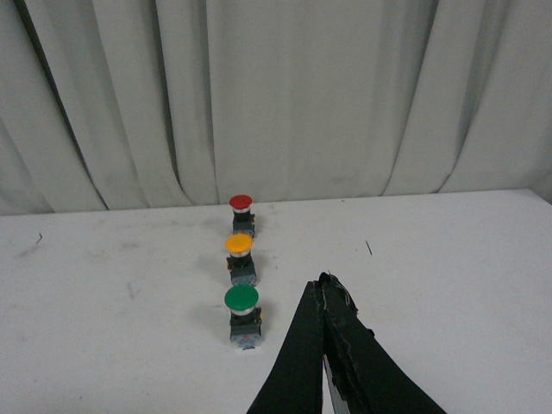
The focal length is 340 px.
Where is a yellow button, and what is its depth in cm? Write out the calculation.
Pixel: (238, 243)
Edges: (226, 244), (252, 244)
Apparent size = 252 - 226 = 26 px
Real size ≈ 3.5 cm
Depth = focal length × real size / apparent size = 340 × 3.5 / 26 = 45.8 cm
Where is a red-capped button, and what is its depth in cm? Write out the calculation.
Pixel: (240, 202)
Edges: (229, 201), (252, 201)
Apparent size = 252 - 229 = 23 px
Real size ≈ 3.7 cm
Depth = focal length × real size / apparent size = 340 × 3.7 / 23 = 54.7 cm
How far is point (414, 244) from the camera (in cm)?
57.0
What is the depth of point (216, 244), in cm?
58.6
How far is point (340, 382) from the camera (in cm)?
7.3
